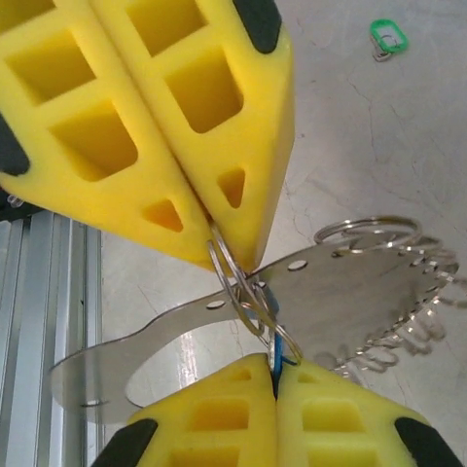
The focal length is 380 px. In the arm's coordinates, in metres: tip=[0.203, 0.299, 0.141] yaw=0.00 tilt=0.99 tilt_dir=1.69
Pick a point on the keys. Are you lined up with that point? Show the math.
Keys: at (420, 315)
Going straight down, the gripper lands at: (319, 418)
Gap right in the picture ~ 0.061 m
Gap up in the picture ~ 0.052 m
Picture right, in the arm's axes = (cos(yaw), sin(yaw)) = (cos(0.00), sin(0.00)) = (1.000, 0.000)
Picture up, in the arm's axes = (-sin(yaw), cos(yaw)) = (0.000, 1.000)
Move = gap right * picture right + gap up * picture up = 0.061 * (1.000, 0.000) + 0.052 * (0.000, 1.000) = (0.061, 0.052) m
Target = tip + move = (0.203, 0.299) + (0.061, 0.052) = (0.264, 0.351) m
Distance to move = sqrt(0.061**2 + 0.052**2) = 0.080 m
Lined up (within 0.02 m)? 0.080 >= 0.02, so no
